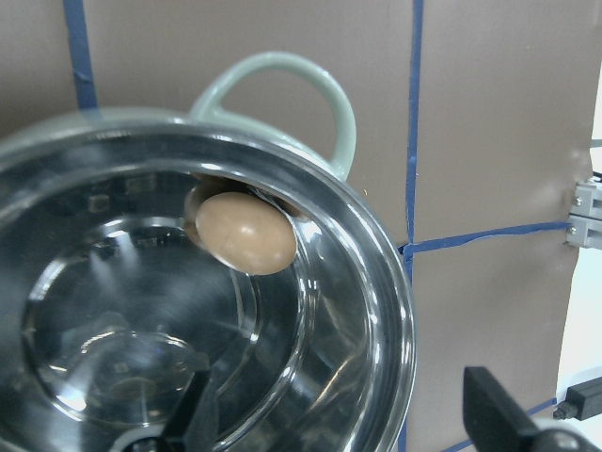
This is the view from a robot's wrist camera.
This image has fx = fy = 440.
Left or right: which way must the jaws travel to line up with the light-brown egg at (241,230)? Pretty sure it's left.
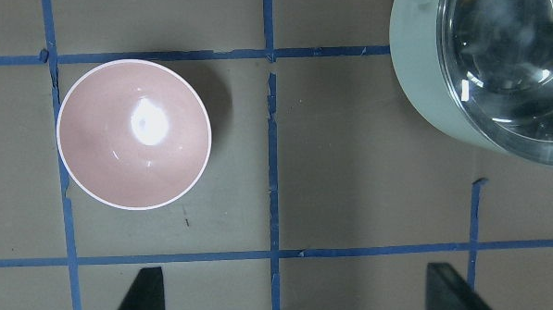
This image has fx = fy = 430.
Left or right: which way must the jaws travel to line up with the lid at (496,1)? Pretty sure it's right.
